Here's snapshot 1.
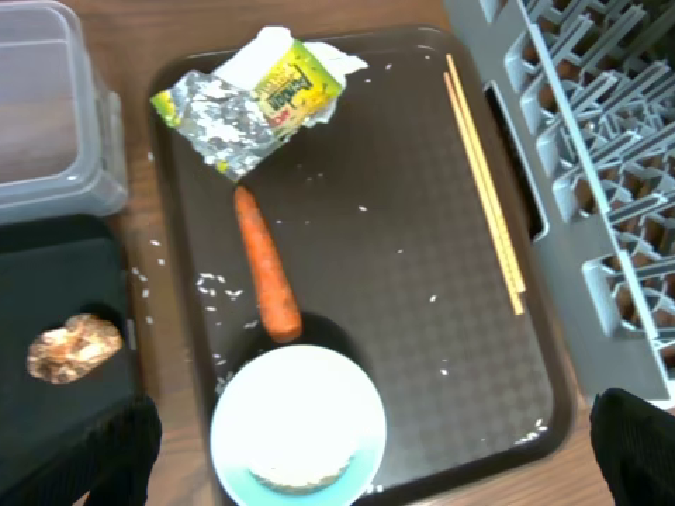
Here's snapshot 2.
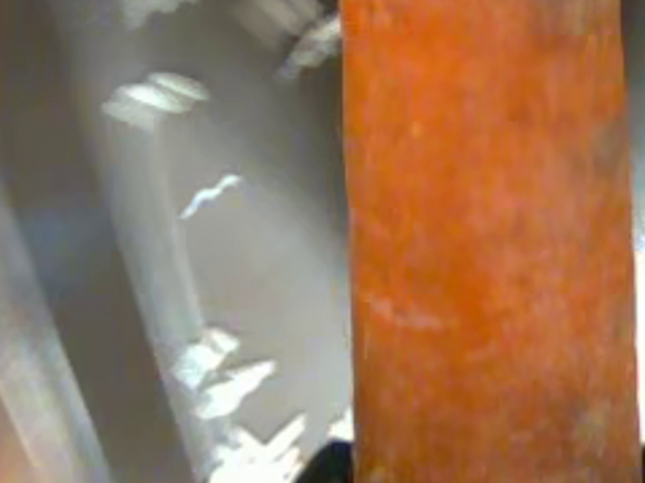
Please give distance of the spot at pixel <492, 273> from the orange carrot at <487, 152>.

1.0 centimetres

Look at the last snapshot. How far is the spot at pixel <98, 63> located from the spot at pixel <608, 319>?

6.7 centimetres

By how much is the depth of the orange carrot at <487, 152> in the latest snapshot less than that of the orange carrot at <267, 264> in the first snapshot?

29.7 centimetres

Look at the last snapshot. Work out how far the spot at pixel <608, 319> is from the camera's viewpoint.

7.6 centimetres

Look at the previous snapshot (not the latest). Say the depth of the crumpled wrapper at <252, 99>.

40.1 centimetres

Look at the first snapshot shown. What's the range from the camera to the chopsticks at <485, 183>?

41.6 centimetres

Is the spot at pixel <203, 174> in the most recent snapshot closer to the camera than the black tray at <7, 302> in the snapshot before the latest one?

Yep

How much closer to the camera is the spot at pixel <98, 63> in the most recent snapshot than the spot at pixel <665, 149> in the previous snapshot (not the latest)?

31.7 centimetres

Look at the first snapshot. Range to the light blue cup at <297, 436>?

35.5 centimetres

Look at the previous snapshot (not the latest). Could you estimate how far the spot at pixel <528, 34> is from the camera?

35.4 centimetres

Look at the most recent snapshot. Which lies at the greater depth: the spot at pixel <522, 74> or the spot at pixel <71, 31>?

The spot at pixel <71, 31>

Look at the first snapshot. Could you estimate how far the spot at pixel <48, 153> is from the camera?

39.7 centimetres

